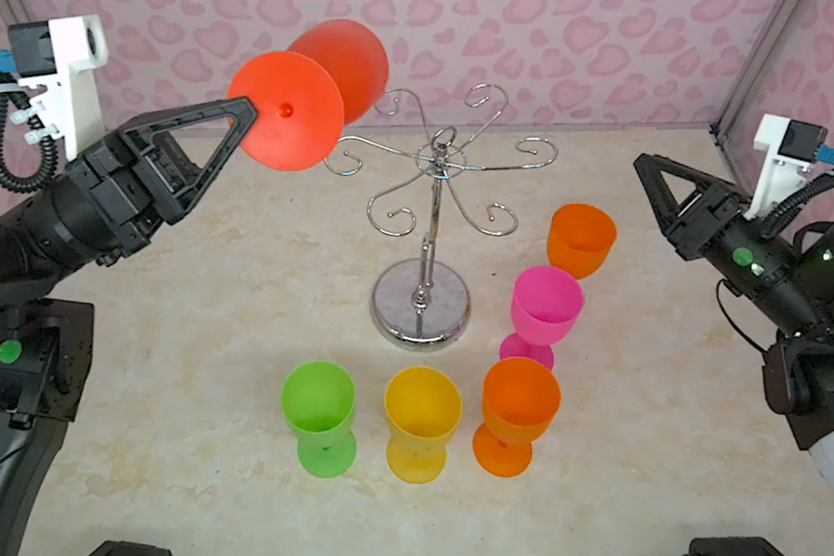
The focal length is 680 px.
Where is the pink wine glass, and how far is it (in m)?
(546, 303), 0.876 m
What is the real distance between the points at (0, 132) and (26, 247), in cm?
7.1
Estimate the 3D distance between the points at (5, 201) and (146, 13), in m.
0.365
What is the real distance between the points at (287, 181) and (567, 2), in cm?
53.8
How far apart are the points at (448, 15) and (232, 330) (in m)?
0.588
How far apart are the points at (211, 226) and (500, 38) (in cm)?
56.5
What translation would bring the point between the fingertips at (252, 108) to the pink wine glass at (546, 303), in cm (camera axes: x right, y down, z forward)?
30.5, 20.0, 44.8
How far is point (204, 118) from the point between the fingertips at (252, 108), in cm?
3.0
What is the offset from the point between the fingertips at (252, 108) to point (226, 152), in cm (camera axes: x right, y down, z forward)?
-1.6, 2.8, -0.1
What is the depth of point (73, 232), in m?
0.417
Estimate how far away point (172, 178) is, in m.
0.426
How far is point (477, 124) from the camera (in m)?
1.264
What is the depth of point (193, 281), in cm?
103.8
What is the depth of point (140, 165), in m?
0.428
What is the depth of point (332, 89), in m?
0.408
